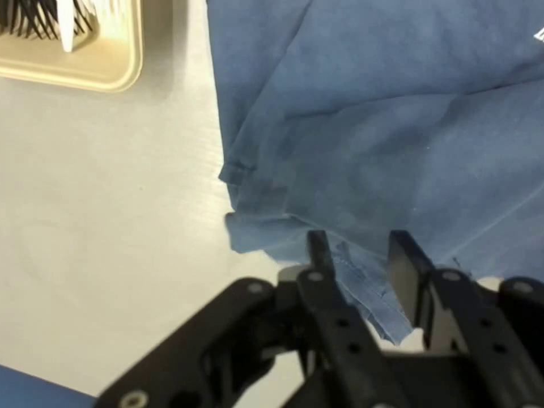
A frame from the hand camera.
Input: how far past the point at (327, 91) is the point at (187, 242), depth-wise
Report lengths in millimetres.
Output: 118 millimeters
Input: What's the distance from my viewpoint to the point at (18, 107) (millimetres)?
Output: 358 millimeters
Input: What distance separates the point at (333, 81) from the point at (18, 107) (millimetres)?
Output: 271 millimeters
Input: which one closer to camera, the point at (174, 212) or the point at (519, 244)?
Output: the point at (519, 244)
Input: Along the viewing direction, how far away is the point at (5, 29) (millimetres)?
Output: 304 millimeters
